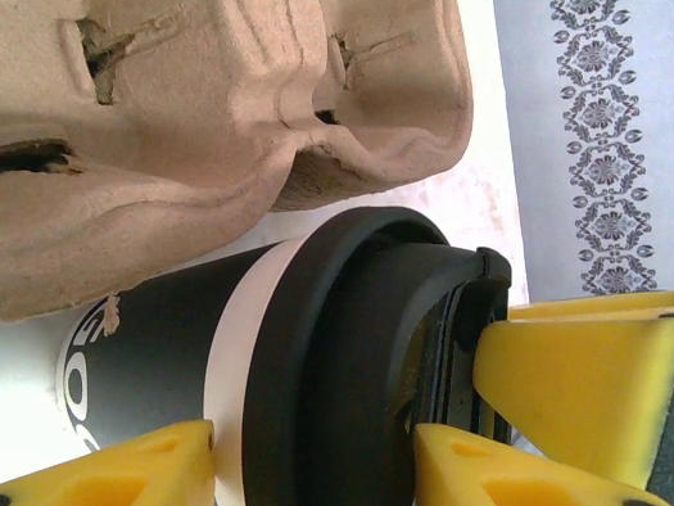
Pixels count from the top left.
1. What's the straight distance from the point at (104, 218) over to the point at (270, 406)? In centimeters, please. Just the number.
4.4
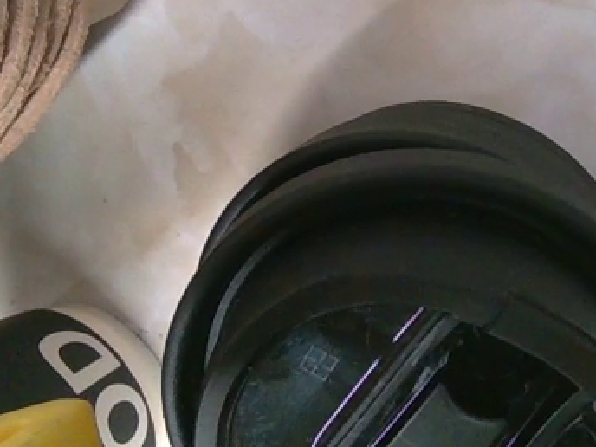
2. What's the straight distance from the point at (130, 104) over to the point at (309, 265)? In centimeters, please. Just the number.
9.7
